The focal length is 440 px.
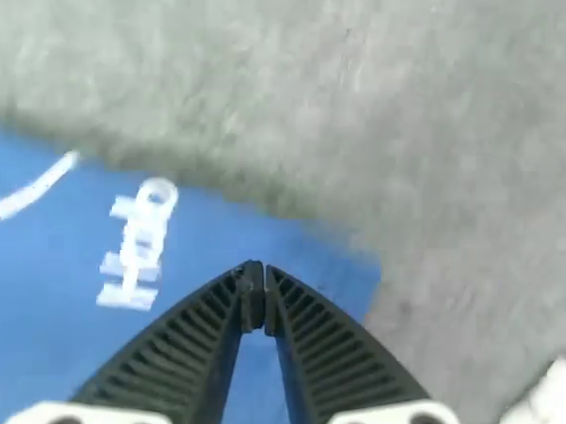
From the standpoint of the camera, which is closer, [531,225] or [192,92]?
[192,92]

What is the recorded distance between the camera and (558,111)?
0.581 ft

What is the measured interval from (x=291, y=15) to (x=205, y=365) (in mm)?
126

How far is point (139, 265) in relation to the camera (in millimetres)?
179

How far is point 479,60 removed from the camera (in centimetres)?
17.1

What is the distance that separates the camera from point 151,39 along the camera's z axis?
16.1 cm

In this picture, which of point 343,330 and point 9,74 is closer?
point 343,330

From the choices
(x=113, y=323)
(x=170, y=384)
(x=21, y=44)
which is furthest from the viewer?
(x=113, y=323)

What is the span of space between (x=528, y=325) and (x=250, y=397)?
12.6 cm

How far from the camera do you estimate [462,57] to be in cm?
17.0

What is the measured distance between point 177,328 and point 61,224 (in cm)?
9.5

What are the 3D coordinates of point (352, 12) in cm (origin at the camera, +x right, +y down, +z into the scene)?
(2.6, -7.4, 16.4)

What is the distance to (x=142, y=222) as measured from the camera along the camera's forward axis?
0.575 feet

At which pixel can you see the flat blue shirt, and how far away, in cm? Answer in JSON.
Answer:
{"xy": [59, 341], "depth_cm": 18.3}

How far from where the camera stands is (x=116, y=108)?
0.17m

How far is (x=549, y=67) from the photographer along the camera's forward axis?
0.568ft

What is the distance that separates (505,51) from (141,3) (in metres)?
0.14

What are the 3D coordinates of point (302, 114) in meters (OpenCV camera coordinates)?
(0.007, -0.038, 0.171)
